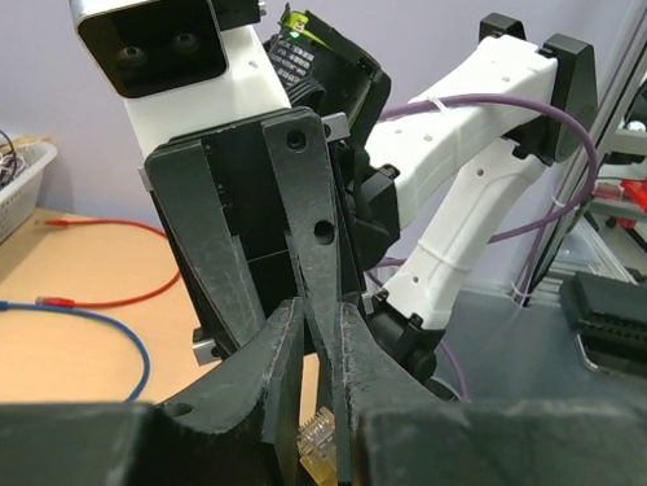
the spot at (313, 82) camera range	25.0 cm
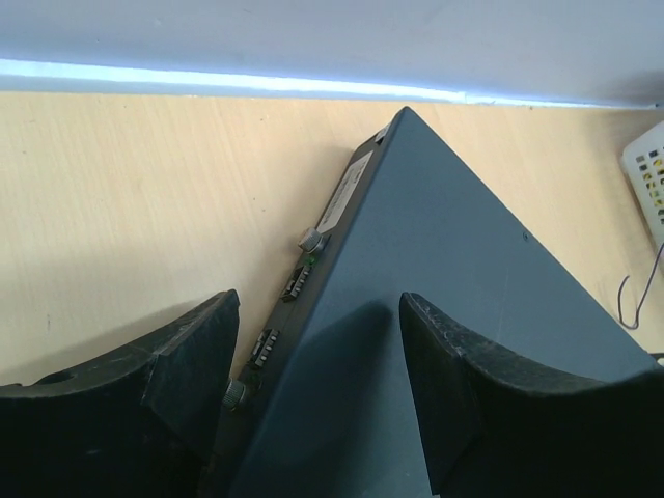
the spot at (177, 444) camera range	9.4 cm
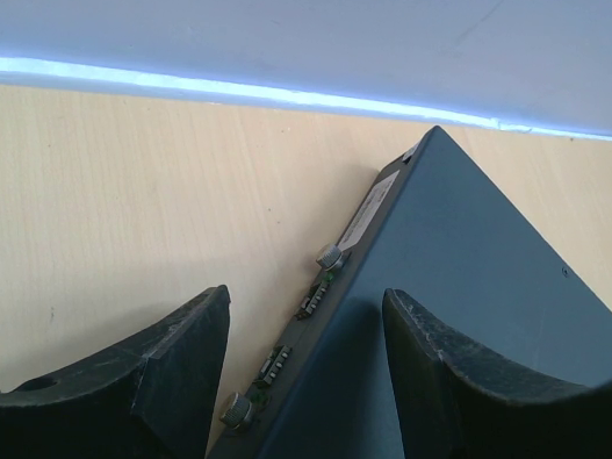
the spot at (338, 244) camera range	20.3 cm
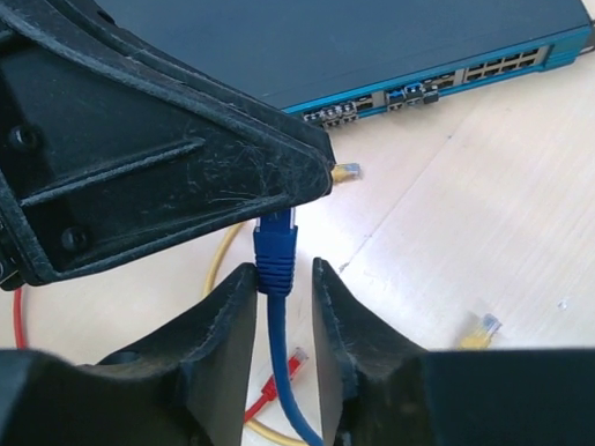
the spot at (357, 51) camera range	36.5 cm
